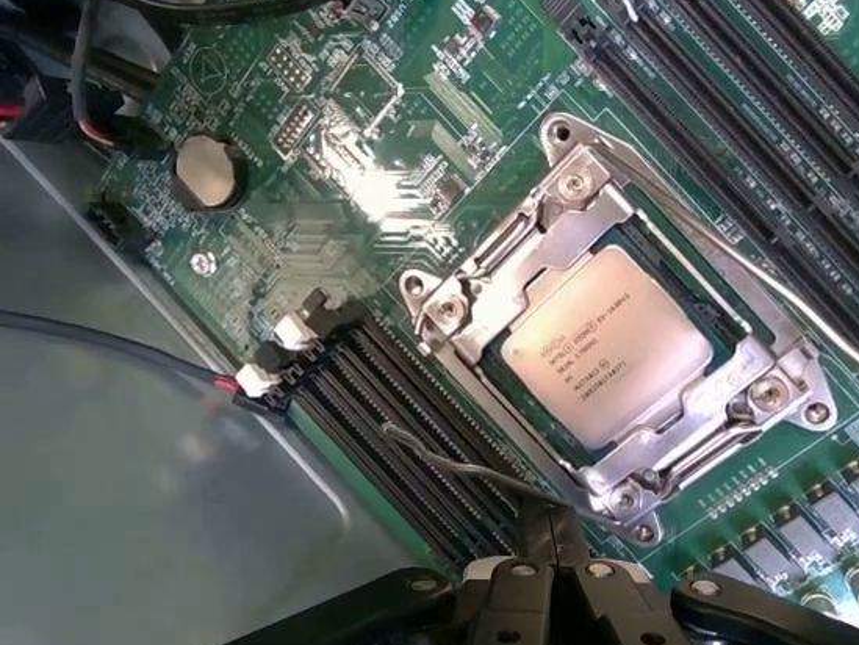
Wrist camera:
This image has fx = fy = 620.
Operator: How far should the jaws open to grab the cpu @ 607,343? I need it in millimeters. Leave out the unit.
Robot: 44
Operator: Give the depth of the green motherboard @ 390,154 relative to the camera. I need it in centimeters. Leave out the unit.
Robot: 16.7
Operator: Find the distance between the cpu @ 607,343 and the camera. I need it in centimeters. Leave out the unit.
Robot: 15.7
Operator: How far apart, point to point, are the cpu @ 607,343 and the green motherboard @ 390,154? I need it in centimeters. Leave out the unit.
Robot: 7.8
